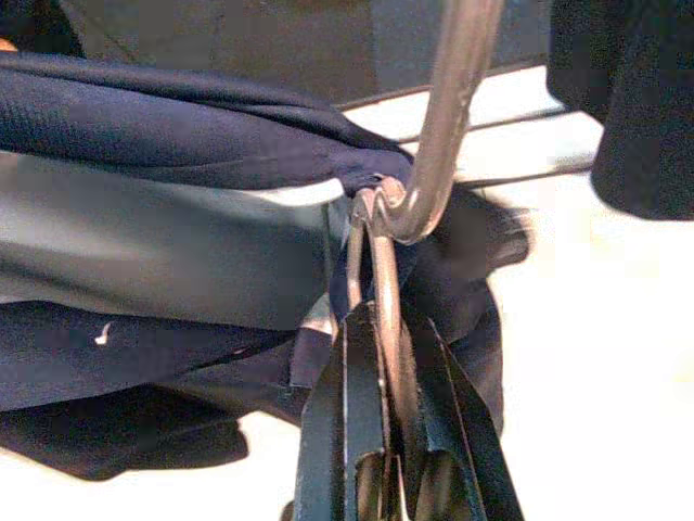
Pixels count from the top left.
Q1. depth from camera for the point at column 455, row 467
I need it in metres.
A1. about 0.063 metres

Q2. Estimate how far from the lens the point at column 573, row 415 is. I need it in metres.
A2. about 0.677 metres

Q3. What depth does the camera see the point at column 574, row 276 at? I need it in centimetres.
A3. about 75.9 centimetres

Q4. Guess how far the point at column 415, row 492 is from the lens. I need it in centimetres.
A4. about 6.6 centimetres

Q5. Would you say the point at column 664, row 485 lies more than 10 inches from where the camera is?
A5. yes

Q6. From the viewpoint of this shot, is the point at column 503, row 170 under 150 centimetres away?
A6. yes

